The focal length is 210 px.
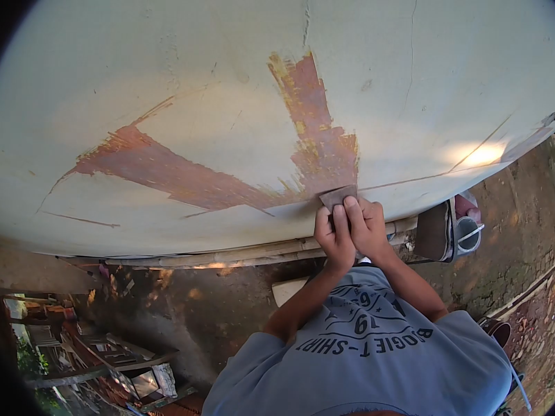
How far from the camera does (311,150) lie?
18.4 centimetres

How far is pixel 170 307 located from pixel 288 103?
2.499 metres

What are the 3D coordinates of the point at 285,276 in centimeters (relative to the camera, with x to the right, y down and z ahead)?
(6.7, 59.9, 180.2)

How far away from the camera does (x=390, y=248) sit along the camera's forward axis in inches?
12.98

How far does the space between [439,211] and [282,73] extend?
0.922 metres

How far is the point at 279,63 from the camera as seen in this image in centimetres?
8.6

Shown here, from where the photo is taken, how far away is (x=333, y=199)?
1.051 feet

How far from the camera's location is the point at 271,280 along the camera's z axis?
1777 mm

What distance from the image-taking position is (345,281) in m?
0.514

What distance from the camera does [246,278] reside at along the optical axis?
1800 millimetres

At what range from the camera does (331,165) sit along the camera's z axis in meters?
0.225

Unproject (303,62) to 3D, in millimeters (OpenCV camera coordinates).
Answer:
(11, -71, 86)

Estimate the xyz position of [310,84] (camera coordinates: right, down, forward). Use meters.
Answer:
(0.017, -0.068, 0.103)

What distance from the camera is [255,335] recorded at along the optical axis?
37.8cm

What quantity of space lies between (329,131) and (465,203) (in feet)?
4.423
